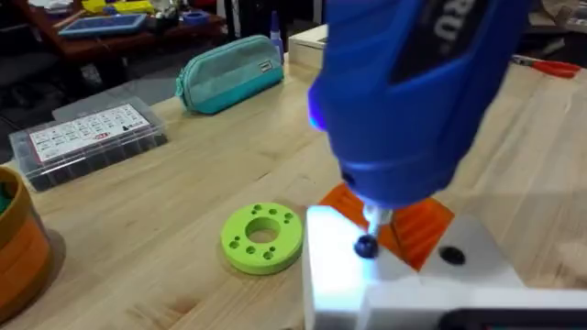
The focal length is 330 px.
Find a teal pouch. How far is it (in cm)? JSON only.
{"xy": [235, 70], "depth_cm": 63.5}
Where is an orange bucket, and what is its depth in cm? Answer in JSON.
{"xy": [25, 247], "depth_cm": 29.7}
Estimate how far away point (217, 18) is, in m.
1.557
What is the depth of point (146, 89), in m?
1.478
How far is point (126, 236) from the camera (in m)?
0.385
